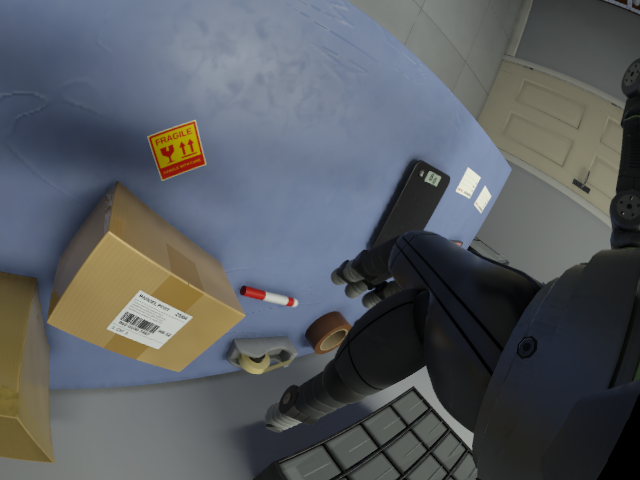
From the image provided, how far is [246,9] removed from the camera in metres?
0.215

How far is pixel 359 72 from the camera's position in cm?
33.4

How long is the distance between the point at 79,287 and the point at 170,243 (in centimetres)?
11.7

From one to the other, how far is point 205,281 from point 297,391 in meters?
0.231

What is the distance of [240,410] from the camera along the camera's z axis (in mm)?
526

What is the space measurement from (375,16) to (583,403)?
145.7 centimetres

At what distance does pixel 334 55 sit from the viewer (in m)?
0.301

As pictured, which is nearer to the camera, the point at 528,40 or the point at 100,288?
the point at 100,288

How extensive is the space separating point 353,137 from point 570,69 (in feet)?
7.598

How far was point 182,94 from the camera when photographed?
23.9 cm

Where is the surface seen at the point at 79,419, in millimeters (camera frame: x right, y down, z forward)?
(-478, 357, 310)

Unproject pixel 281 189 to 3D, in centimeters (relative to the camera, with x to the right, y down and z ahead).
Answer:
(-5.5, -7.2, 38.5)

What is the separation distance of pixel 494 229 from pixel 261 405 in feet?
6.462

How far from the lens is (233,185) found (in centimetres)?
34.0

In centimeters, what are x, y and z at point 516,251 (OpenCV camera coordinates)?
(143.6, 8.4, 165.2)

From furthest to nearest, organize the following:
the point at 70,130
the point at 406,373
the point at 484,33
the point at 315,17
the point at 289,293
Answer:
the point at 484,33 → the point at 289,293 → the point at 315,17 → the point at 70,130 → the point at 406,373

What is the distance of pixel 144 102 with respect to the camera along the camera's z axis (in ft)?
0.722

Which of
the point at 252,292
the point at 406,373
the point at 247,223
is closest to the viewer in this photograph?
the point at 406,373

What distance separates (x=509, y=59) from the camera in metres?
1.552

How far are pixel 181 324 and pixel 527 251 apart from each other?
2107 millimetres

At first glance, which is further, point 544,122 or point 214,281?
point 544,122

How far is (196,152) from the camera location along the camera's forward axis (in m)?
0.286

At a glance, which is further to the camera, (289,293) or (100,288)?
(289,293)
